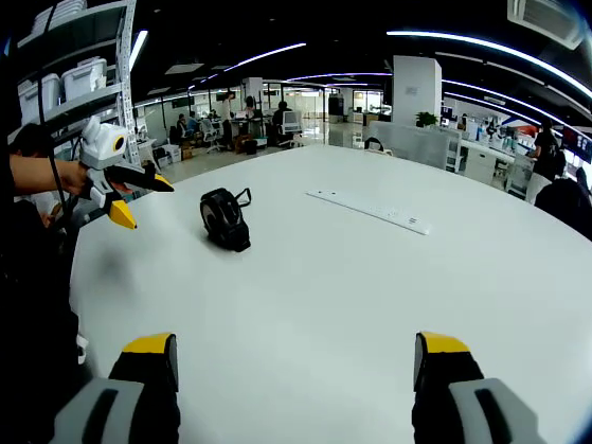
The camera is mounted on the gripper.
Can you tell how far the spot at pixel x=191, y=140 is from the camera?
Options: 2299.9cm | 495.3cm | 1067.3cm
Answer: 495.3cm
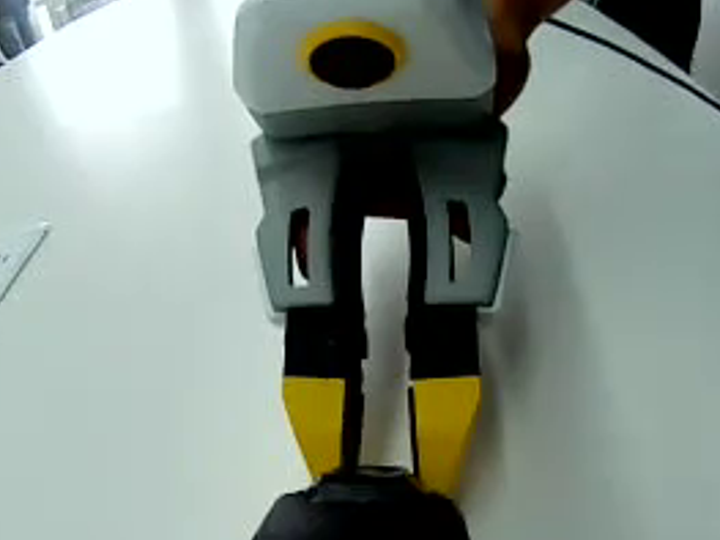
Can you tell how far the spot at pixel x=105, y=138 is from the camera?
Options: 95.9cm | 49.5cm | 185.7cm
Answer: 49.5cm
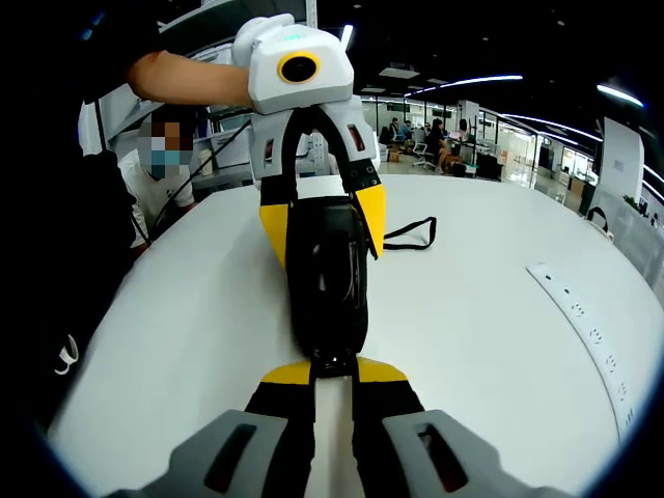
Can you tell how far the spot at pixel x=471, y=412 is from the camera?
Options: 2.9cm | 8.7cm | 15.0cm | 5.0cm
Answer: 8.7cm
